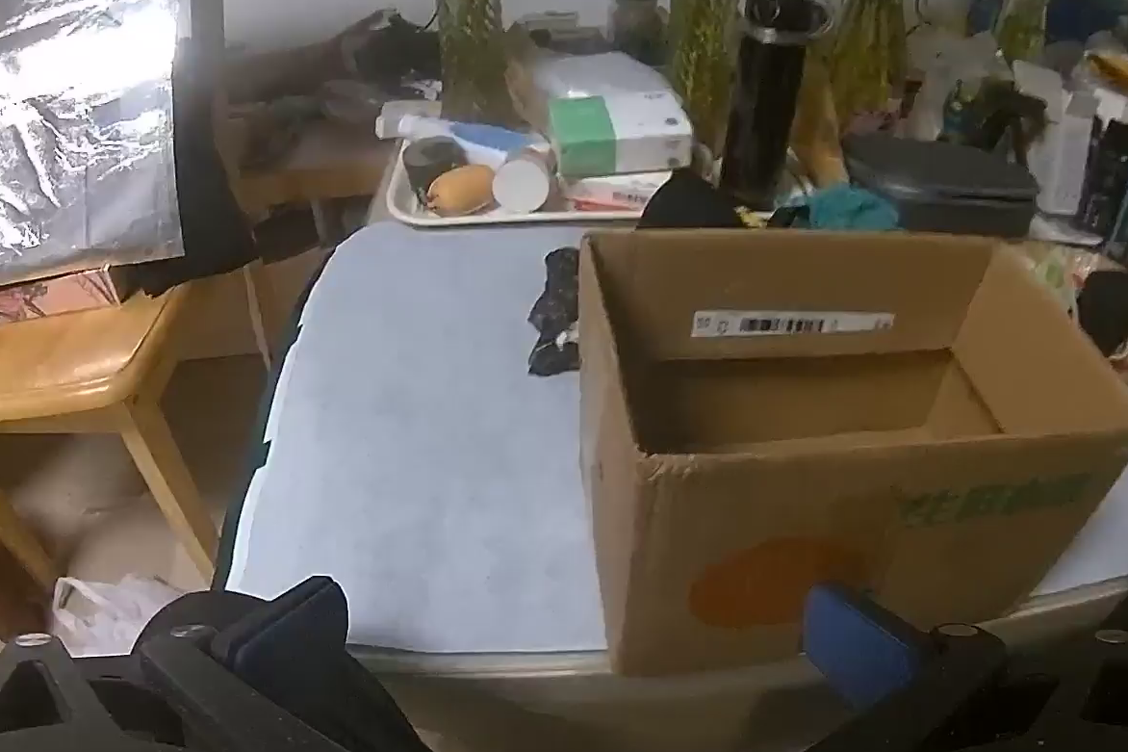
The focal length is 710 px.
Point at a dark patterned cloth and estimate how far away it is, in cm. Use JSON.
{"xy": [556, 314], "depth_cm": 49.5}
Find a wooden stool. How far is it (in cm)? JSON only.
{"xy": [44, 367], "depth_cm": 56.7}
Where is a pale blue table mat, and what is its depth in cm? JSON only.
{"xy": [429, 473], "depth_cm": 46.1}
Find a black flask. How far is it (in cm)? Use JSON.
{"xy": [766, 97], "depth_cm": 61.4}
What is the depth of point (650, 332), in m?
0.396
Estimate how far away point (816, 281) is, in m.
0.384
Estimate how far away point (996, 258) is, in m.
0.377
